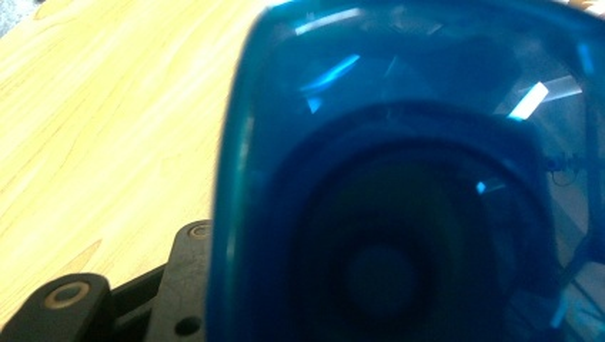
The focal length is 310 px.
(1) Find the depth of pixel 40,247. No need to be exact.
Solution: From the viewpoint of this photo, pixel 40,247 is 23 centimetres away.
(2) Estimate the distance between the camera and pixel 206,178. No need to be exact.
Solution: The distance from the camera to pixel 206,178 comes out to 23 centimetres.
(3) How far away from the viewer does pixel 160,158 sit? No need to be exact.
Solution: Pixel 160,158 appears at a camera distance of 24 centimetres.
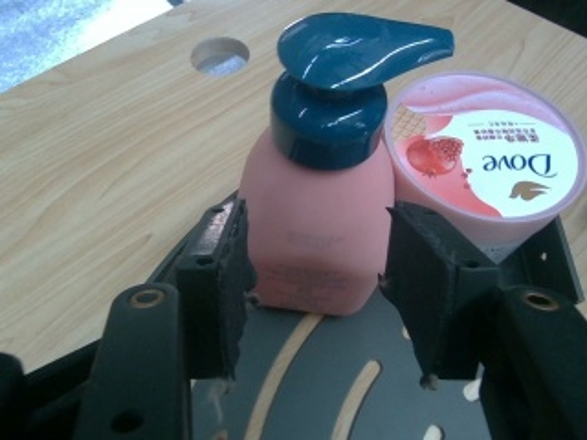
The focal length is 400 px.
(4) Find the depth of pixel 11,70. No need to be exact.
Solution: From the viewpoint of this photo, pixel 11,70 is 121 centimetres away.
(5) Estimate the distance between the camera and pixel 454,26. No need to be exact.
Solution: The distance from the camera to pixel 454,26 comes out to 36 centimetres.
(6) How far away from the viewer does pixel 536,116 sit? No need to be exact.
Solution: Pixel 536,116 appears at a camera distance of 20 centimetres.
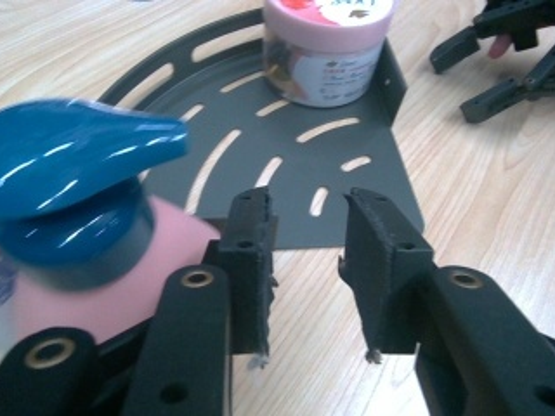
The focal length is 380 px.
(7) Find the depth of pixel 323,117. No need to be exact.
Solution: From the viewpoint of this photo, pixel 323,117 is 30 centimetres away.
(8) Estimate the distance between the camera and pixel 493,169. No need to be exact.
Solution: The distance from the camera to pixel 493,169 comes out to 28 centimetres.
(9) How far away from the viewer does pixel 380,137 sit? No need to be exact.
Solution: Pixel 380,137 appears at a camera distance of 29 centimetres.
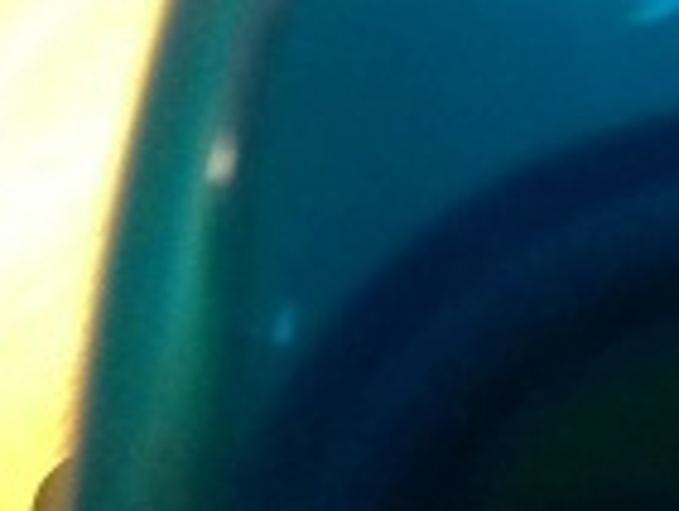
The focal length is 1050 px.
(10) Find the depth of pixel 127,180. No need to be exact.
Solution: From the viewpoint of this photo, pixel 127,180 is 19 centimetres away.
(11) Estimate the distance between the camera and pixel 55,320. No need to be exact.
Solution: The distance from the camera to pixel 55,320 comes out to 19 centimetres.
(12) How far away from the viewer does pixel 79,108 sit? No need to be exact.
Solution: Pixel 79,108 appears at a camera distance of 20 centimetres.
